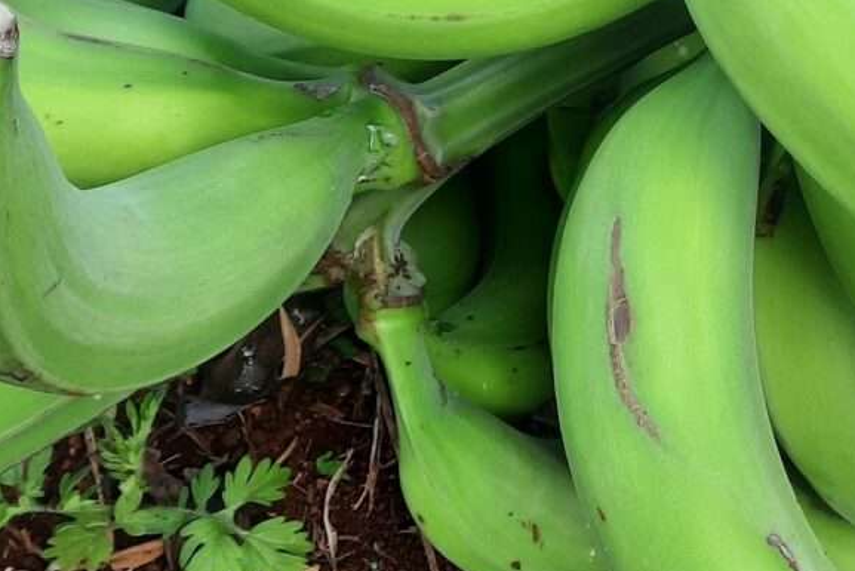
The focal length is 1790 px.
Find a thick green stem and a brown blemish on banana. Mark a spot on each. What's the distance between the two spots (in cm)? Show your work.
Thick green stem: at (520, 86), depth ≈ 56.2 cm
Brown blemish on banana: at (620, 335), depth ≈ 46.4 cm
Offset across the image ≈ 7.2 cm
Depth offset = 56.2 − 46.4 = 9.8 cm
Total distance = √(offset across the image² + depth offset²) = √(7.2² + 9.8²) = 12.2 cm
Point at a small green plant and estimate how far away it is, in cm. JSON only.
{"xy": [188, 521], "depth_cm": 62.4}
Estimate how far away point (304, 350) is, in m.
0.674
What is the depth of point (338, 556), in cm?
65.4
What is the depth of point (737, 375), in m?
0.464
